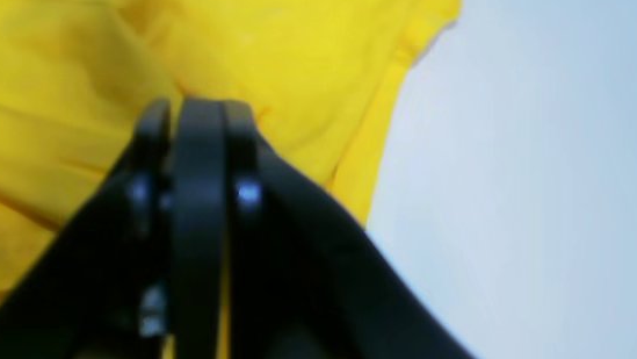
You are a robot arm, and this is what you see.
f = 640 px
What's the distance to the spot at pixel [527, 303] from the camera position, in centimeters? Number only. 25.2
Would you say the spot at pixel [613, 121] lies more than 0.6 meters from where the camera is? no
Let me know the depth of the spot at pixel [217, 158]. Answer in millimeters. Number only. 92
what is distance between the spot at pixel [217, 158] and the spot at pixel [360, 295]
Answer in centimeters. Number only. 3.0
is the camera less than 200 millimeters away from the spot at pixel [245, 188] yes
